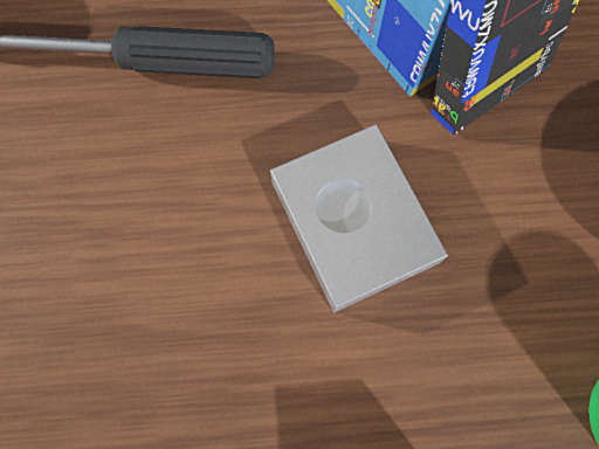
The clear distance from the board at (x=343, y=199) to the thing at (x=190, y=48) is 5 centimeters.
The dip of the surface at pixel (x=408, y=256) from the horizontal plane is 0 degrees.
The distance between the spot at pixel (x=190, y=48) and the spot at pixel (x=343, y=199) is 10 centimeters.
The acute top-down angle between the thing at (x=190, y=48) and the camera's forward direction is 85 degrees.
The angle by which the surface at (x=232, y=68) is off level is 67 degrees.
